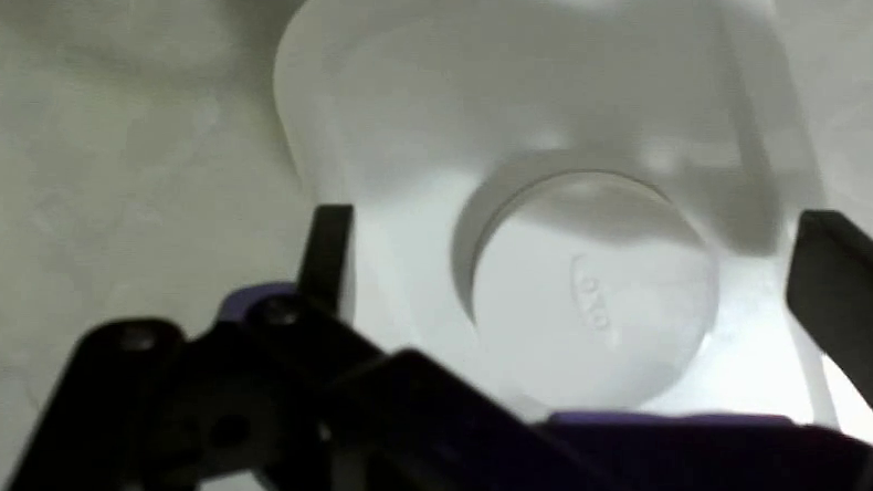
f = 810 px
Prompt: Is the lid located up or down from the round button, as seen in the picture?
Response: up

Prompt: The round button wider than 2 cm? Yes or no?
Response: yes

Prompt: Which side of the image should the round button move toward to become horizontally centred?
Response: left

